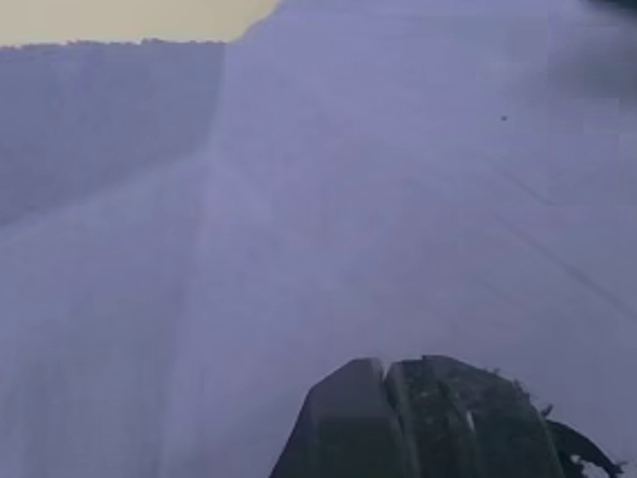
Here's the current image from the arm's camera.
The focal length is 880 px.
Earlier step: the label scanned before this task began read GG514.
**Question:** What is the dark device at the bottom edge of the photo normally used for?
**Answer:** Gripping and picking up things.

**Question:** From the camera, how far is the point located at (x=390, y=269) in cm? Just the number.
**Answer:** 11.6

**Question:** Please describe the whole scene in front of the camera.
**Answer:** A pale, bluish-white sheet-like surface with soft creases fills most of the view. A dark gripper with a groove down its middle reaches in from the bottom edge, and a yellowish patch shows at the top left. There is also a dark blurry shape in the top right corner.

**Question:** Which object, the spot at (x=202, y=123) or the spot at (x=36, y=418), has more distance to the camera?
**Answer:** spot at (x=202, y=123)

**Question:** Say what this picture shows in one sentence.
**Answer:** A dark gripper is held over a pale, creased, sheet-like surface.

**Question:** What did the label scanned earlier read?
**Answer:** The label read GG514.

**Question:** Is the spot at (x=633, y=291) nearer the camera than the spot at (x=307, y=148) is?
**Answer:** Yes

